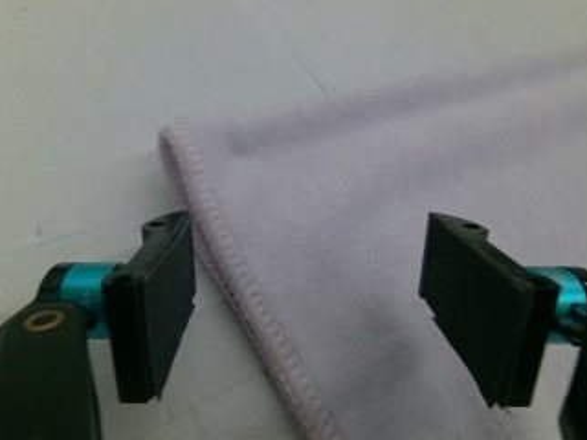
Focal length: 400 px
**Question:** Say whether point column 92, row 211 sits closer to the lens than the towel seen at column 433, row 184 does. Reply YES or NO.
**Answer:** YES.

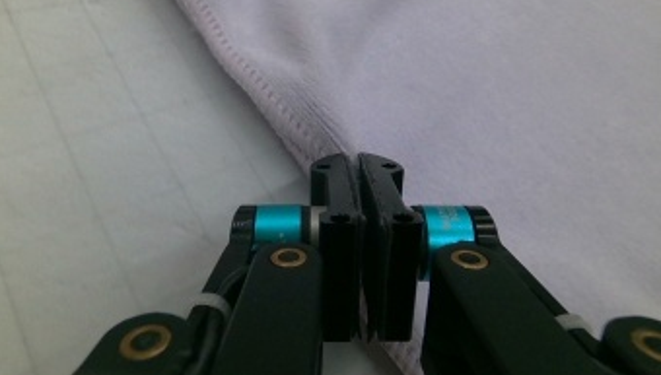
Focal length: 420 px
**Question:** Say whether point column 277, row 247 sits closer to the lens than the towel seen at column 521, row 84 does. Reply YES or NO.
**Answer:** YES.

